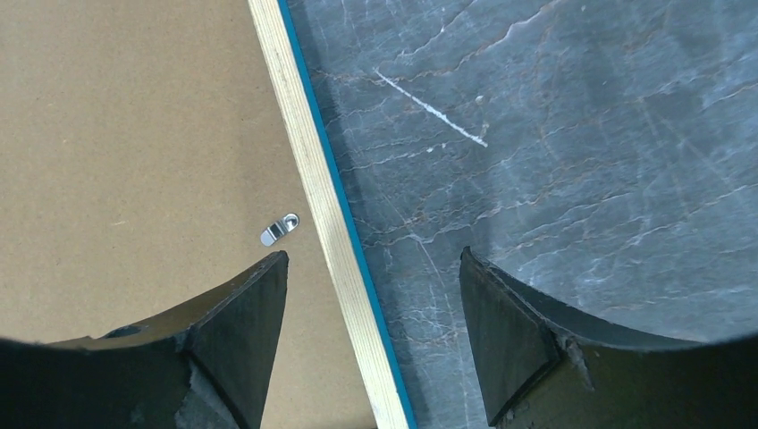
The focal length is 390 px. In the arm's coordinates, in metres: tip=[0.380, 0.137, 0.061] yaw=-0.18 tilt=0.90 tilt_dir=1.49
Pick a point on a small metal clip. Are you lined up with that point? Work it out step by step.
Small metal clip: pixel (282, 227)
Going straight down, the gripper lands at: (386, 248)
Error right in the picture ≈ -0.052 m
Error up in the picture ≈ 0.011 m
Picture right, in the arm's axes = (cos(yaw), sin(yaw)) = (cos(-0.18), sin(-0.18)) = (0.984, -0.179)
Picture up, in the arm's axes = (-sin(yaw), cos(yaw)) = (0.179, 0.984)
Move = error right × picture right + error up × picture up = -0.052 × (0.984, -0.179) + 0.011 × (0.179, 0.984) = (-0.049, 0.020) m
Target = tip + move = (0.380, 0.137) + (-0.049, 0.020) = (0.331, 0.157) m
Distance to move = √((-0.049)² + 0.020²) = 0.053 m
Lined up (within 0.02 m)? 0.053 ≥ 0.02, so no
